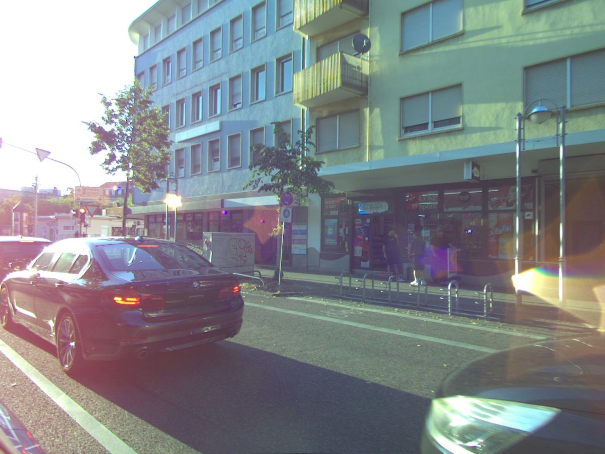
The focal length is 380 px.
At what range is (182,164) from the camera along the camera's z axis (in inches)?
930

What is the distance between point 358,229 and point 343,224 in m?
0.73

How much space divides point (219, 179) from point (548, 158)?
15.3m

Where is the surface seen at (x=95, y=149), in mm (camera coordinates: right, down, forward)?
(-9900, -3583, 17979)

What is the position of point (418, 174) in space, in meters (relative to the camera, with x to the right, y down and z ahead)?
(4.03, -1.79, 13.21)

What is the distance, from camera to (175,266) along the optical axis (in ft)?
15.0

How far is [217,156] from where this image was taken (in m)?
21.2

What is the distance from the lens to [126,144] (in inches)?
694

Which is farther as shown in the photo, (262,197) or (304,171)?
(262,197)

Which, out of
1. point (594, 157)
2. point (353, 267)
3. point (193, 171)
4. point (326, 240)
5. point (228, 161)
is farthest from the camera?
point (193, 171)

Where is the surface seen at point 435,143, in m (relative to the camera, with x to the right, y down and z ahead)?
(4.50, -2.74, 12.83)

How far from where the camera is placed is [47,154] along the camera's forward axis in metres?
20.6

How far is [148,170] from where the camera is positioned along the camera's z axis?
19.0 m

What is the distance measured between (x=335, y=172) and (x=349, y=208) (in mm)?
2249

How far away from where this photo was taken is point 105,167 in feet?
57.1

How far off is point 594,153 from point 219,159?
16.4 meters

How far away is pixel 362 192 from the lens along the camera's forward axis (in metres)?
14.4

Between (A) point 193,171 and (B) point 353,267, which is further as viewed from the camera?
(A) point 193,171

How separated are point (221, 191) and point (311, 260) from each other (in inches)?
284

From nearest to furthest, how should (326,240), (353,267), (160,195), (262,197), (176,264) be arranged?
1. (176,264)
2. (353,267)
3. (326,240)
4. (262,197)
5. (160,195)

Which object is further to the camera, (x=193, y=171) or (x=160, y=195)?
(x=160, y=195)

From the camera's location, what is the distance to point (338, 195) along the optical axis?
15.5 metres

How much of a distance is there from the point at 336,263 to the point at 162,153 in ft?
38.0
